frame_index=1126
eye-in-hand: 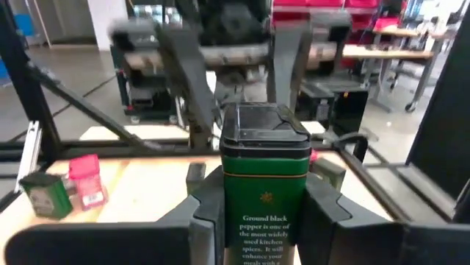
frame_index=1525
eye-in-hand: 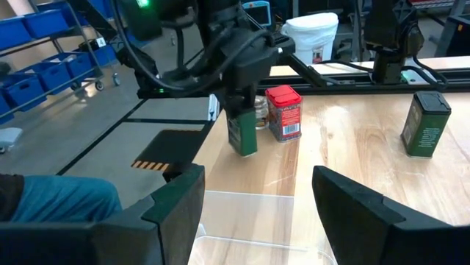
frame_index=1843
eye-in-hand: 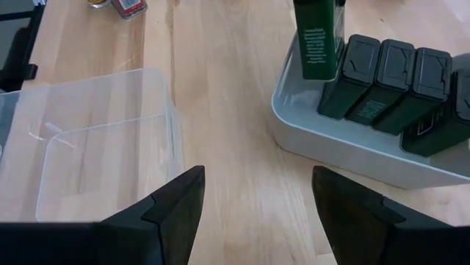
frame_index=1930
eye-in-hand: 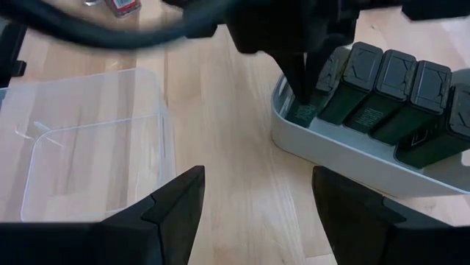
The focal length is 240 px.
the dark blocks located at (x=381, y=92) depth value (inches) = 9
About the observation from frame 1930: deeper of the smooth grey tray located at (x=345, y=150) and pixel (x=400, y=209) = smooth grey tray located at (x=345, y=150)
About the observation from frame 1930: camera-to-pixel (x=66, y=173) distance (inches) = 11
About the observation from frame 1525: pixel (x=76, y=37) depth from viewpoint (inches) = 133
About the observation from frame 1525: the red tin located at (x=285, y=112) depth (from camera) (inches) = 16
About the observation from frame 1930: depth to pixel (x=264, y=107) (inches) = 12
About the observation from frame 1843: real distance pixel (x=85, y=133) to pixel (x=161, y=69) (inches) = 5
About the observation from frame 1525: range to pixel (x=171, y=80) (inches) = 12
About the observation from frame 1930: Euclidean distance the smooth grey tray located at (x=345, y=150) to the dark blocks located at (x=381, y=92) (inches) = 3
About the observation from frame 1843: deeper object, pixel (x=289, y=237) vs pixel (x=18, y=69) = pixel (x=18, y=69)
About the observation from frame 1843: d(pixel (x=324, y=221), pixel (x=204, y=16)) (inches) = 15
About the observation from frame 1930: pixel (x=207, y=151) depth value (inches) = 12
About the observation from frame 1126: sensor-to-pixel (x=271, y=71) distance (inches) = 7
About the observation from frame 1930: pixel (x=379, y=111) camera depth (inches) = 10
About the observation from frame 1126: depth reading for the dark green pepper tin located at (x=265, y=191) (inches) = 3
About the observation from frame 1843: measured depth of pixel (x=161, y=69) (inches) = 14
